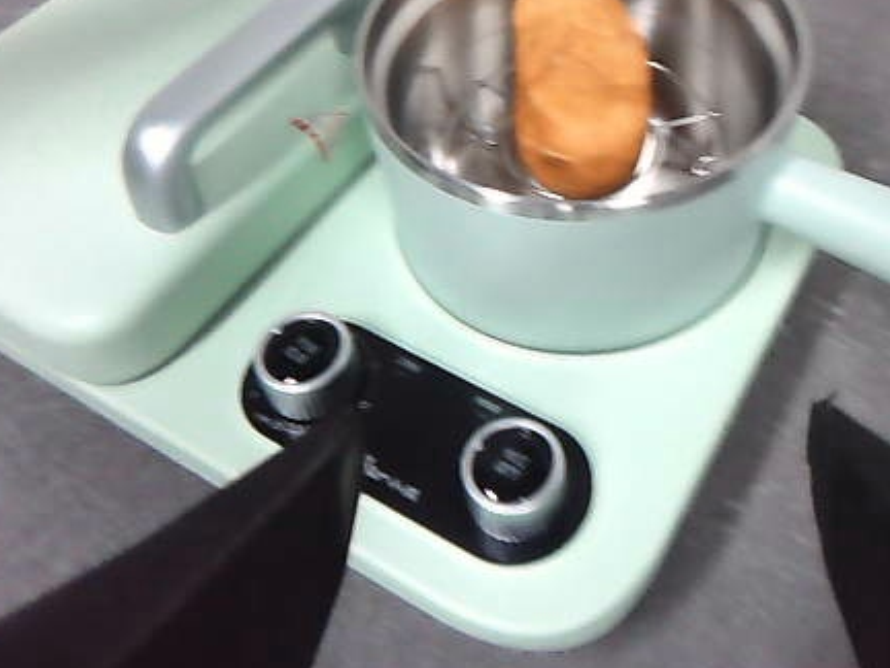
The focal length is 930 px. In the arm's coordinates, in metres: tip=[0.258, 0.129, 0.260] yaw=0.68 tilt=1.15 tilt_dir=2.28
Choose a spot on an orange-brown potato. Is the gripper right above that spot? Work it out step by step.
Orange-brown potato: pixel (579, 83)
Going straight down, the gripper lands: below the picture
Offset right in the picture ≈ -0.006 m
Offset up in the picture ≈ 0.189 m
Picture right, in the arm's axes = (cos(yaw), sin(yaw)) = (cos(0.68), sin(0.68)) = (0.778, 0.629)
Picture up, in the arm's axes = (-sin(yaw), cos(yaw)) = (-0.629, 0.778)
Move = offset right * picture right + offset up * picture up = -0.006 * (0.778, 0.629) + 0.189 * (-0.629, 0.778) = (-0.124, 0.143) m
Target = tip + move = (0.258, 0.129) + (-0.124, 0.143) = (0.134, 0.272) m
Length of the move = sqrt((-0.124)^2 + 0.143^2) = 0.189 m
Lined up (within 0.02 m)? 0.189 >= 0.02, so no
